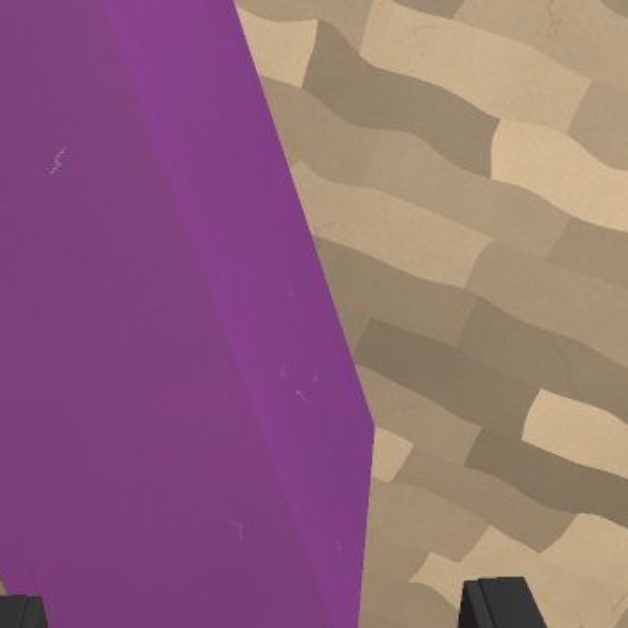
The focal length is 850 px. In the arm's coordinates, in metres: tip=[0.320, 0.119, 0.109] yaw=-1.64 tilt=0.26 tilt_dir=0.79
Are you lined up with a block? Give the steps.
Block: pixel (87, 290)
Going straight down, the gripper lands at: (333, 291)
Offset right in the image ≈ -0.028 m
Offset up in the image ≈ 0.029 m
Image right, in the arm's axes = (cos(yaw), sin(yaw)) = (cos(-1.64), sin(-1.64)) = (-0.069, -0.998)
Image up, in the arm's axes = (-sin(yaw), cos(yaw)) = (0.998, -0.069)
Move = offset right · image right + offset up · image up = -0.028 · (-0.069, -0.998) + 0.029 · (0.998, -0.069) = (0.031, 0.026) m
New position = tip + move = (0.320, 0.119) + (0.031, 0.026) = (0.351, 0.145) m
Distance to move = √(0.031² + 0.026²) = 0.040 m
Lined up (within 0.02 m)? 0.040 ≥ 0.02, so no
